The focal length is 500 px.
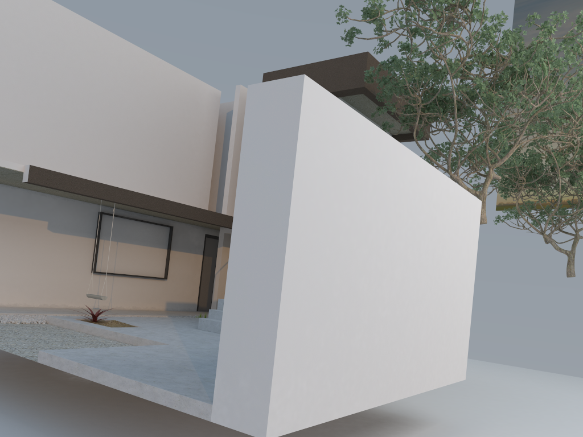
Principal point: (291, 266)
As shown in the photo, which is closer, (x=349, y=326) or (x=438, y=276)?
(x=349, y=326)

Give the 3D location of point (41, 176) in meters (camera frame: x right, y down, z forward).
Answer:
(-3.76, -1.35, 7.57)

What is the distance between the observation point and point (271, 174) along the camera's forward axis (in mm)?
3339

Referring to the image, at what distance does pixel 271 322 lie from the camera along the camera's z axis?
10.6 ft

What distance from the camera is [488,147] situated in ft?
28.6

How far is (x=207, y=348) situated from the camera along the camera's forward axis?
6.13 m

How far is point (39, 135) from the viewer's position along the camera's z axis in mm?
9449

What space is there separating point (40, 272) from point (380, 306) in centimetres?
767

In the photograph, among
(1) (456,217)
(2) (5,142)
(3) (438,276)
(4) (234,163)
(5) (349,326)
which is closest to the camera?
(5) (349,326)

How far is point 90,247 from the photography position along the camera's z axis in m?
10.4

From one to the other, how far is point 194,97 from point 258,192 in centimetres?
1006

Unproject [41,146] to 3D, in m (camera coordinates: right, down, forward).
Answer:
(-4.72, -2.26, 9.49)

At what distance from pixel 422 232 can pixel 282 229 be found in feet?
7.48

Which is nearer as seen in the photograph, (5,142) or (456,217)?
(456,217)

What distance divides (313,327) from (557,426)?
220 inches

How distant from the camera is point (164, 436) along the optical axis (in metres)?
5.02

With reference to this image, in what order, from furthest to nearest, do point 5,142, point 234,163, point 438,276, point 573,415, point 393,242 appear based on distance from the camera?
point 234,163
point 5,142
point 573,415
point 438,276
point 393,242

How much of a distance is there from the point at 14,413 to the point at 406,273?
4.25 meters

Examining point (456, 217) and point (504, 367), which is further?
point (504, 367)

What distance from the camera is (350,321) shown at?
3961 mm

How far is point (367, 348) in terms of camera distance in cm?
423

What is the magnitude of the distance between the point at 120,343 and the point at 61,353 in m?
1.73

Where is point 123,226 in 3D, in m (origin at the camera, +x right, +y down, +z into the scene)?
(-3.68, -0.87, 11.04)
